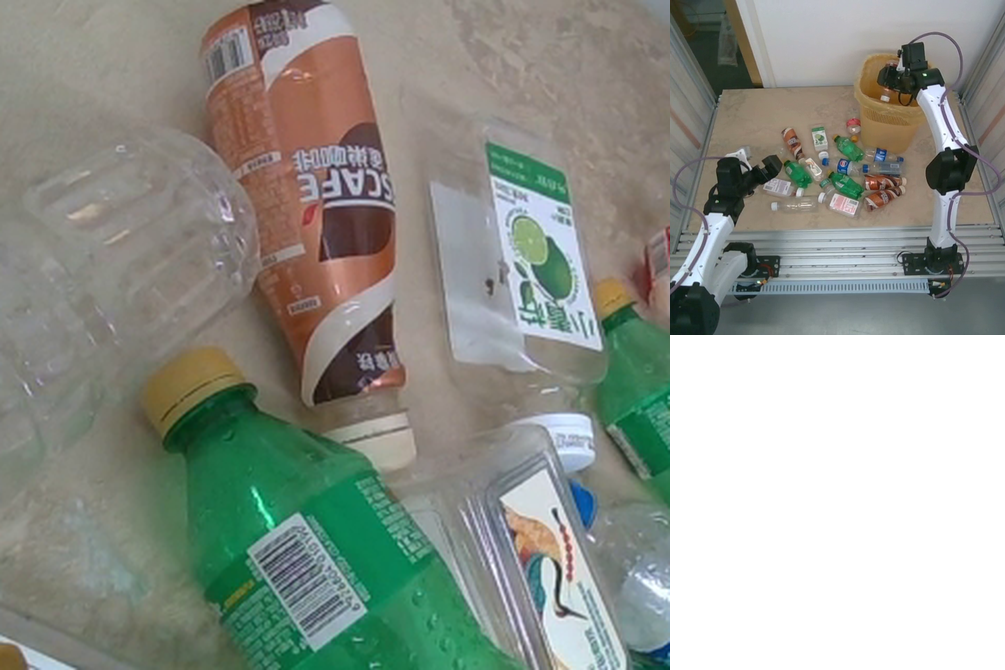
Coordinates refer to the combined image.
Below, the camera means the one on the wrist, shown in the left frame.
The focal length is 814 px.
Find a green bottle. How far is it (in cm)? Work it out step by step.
Pixel: (358, 639)
Edges: (249, 663), (429, 543)
Span in pixels = √((429 − 249)² + (663 − 543)²) = 216 px
Physical span ≈ 5.7 cm
Distance = focal length × physical span / span in pixels = 814 × 5.7 / 216 = 21.5 cm
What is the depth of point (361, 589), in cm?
20.6
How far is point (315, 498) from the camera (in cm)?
21.5
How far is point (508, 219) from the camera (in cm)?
34.6
